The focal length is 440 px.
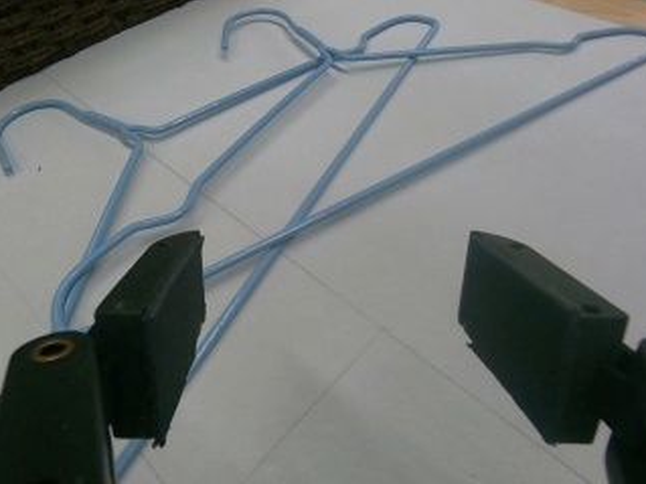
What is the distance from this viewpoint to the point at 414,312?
0.18 m

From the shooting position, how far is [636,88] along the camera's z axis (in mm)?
274

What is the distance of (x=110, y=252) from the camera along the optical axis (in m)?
0.19

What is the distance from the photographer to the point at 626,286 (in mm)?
187

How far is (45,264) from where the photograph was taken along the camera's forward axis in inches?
7.45

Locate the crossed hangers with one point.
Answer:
(320, 128)

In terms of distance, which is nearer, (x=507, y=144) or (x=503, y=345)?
(x=503, y=345)

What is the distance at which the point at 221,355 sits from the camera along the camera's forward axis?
165 mm

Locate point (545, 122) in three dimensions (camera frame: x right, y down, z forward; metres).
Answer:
(0.124, -0.067, 0.253)

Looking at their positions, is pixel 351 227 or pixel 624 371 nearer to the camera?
pixel 624 371

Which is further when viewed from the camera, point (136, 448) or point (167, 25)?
point (167, 25)

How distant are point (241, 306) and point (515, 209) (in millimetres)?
135

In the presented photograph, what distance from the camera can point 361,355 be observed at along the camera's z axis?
0.17m

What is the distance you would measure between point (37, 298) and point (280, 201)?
116 mm

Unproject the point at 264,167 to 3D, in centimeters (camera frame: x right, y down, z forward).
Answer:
(-3.1, -3.9, 22.9)

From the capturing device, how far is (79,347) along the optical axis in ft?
0.21

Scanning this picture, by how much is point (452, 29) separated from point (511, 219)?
179 mm

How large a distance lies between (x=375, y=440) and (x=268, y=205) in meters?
0.12
